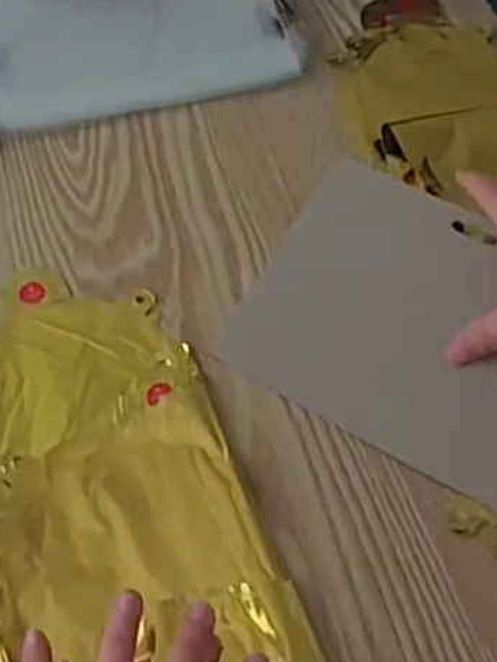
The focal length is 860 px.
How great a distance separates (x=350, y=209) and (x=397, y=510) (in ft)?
1.00

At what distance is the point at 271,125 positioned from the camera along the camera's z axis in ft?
1.89

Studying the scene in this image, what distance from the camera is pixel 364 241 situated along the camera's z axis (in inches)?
27.18

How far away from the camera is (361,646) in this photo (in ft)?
1.37

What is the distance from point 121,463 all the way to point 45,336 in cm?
8.9

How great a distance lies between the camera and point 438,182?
55.2 centimetres

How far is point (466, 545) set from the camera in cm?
44.6

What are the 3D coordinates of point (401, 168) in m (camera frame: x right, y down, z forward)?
(0.097, -0.104, 0.560)

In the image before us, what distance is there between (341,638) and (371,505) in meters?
0.07

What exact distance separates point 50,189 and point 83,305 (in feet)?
0.29

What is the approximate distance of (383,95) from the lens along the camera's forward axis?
0.60 metres

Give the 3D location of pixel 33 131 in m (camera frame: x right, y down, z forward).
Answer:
(-0.142, -0.132, 0.557)

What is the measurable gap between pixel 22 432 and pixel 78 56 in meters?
0.29

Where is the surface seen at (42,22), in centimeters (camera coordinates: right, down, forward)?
(-14.6, -21.9, 59.6)

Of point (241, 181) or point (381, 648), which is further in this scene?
point (241, 181)

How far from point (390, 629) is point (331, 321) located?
314 millimetres

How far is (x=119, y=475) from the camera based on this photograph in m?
0.44

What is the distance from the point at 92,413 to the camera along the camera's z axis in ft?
1.51

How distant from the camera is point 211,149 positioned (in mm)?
563

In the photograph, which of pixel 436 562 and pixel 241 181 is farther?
pixel 241 181

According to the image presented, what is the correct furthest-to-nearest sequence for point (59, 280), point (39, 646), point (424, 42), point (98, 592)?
point (424, 42) > point (59, 280) > point (98, 592) > point (39, 646)

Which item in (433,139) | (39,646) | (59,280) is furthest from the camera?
(433,139)

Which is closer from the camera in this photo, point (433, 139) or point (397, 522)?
point (397, 522)
